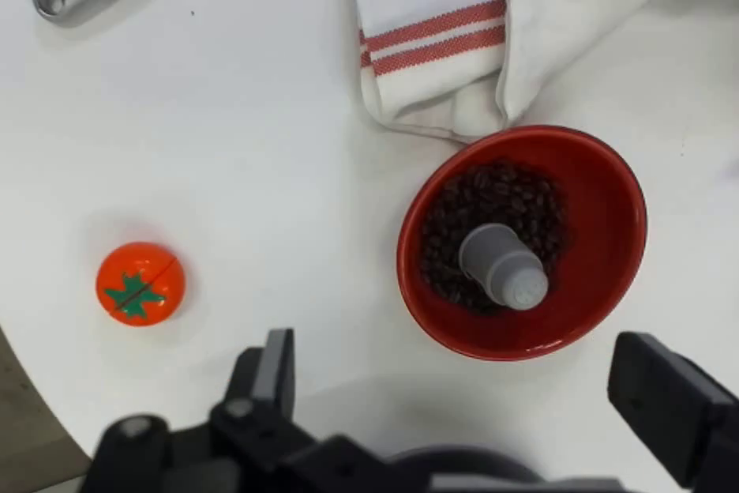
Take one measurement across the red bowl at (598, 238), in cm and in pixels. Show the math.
Physical span ≈ 16.3 cm
Edges: (402, 295), (641, 192)
Span in the image = sqrt((641 - 402)^2 + (295 - 192)^2) = 260 px
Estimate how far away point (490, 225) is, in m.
0.41
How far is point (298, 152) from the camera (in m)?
0.40
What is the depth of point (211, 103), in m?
0.38
